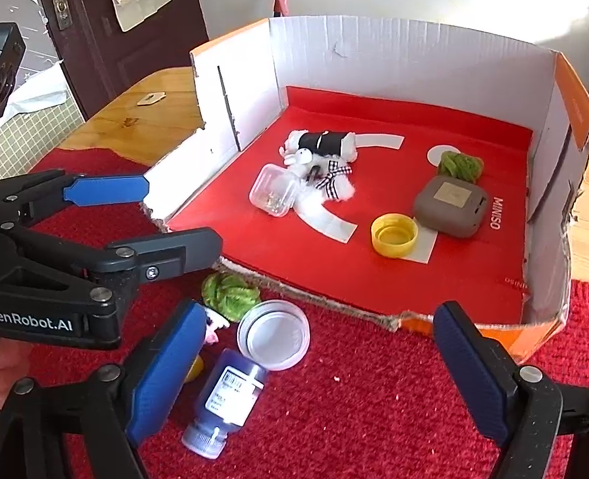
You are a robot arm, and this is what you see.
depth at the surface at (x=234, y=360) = 6.2 inches
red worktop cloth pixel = (x=401, y=437)
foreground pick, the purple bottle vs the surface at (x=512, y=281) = The purple bottle
